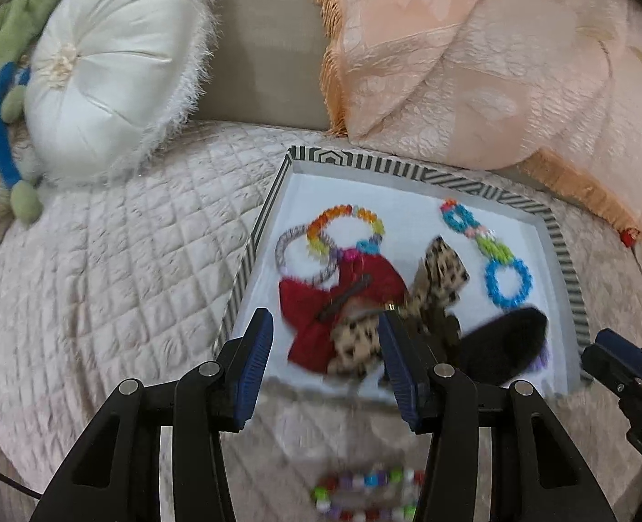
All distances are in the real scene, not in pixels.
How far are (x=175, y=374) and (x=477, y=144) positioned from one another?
1.356 feet

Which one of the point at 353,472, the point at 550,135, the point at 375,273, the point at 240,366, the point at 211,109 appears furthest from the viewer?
the point at 211,109

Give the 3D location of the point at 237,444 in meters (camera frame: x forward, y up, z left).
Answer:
(0.162, -0.130, 0.059)

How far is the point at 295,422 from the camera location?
175 mm

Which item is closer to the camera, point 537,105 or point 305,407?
point 305,407

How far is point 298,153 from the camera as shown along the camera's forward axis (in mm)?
285

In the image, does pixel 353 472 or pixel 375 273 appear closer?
pixel 353 472

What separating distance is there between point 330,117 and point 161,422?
0.369m

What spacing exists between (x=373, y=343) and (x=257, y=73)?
39.2 cm

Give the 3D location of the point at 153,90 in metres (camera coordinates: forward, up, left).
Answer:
(0.235, 0.192, 0.193)

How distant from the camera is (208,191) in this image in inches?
11.57

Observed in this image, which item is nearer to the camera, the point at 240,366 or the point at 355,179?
the point at 240,366

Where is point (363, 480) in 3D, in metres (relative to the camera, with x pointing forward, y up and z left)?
(0.148, -0.151, -0.028)

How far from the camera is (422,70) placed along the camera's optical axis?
0.254 m

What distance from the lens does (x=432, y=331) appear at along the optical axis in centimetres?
17.6

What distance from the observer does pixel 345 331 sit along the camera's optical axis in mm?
161

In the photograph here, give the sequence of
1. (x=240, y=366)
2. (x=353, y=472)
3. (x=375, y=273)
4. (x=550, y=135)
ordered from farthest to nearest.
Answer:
(x=550, y=135), (x=375, y=273), (x=353, y=472), (x=240, y=366)

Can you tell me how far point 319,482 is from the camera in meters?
0.149

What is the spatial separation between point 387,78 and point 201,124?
0.300 meters

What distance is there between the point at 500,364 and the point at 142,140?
16.58 inches

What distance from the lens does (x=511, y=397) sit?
0.061m

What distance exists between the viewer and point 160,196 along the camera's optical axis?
0.285 meters

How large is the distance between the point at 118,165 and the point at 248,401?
0.349m
